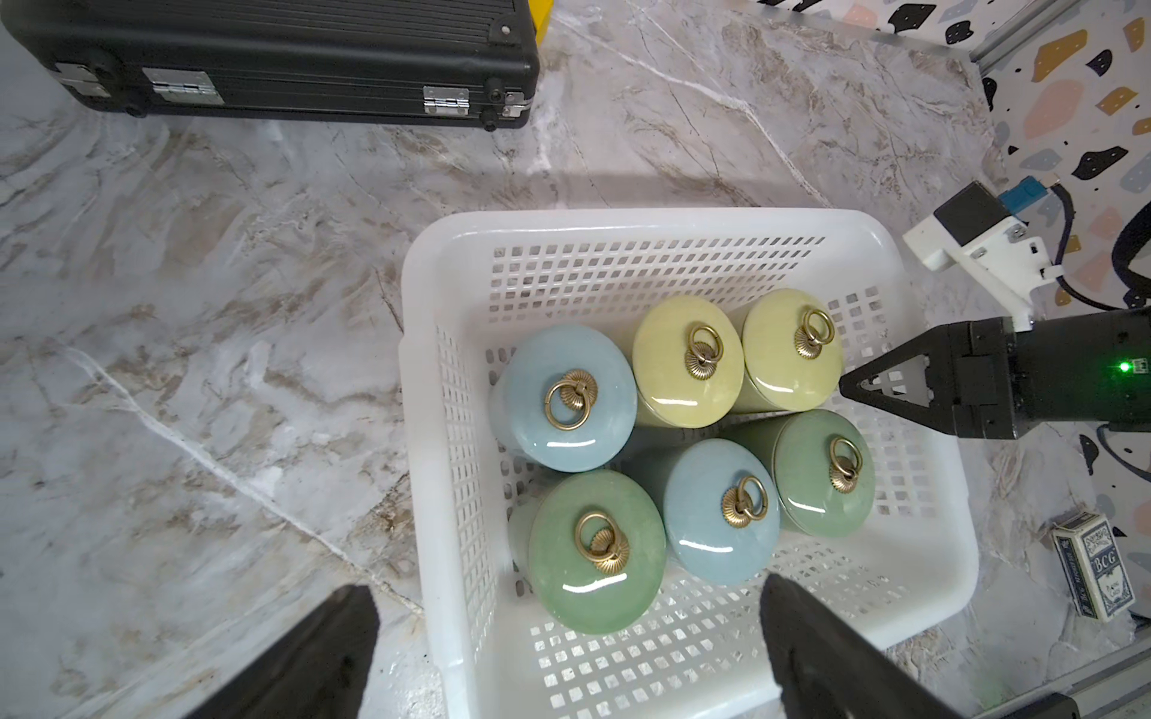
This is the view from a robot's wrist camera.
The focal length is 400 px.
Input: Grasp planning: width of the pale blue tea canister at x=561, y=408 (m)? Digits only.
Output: 0.076
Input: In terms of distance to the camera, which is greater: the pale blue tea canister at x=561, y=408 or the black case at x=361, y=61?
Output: black case
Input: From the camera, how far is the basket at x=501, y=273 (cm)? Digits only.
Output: 24.3
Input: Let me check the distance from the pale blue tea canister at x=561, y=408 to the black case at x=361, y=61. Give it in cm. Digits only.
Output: 25.1
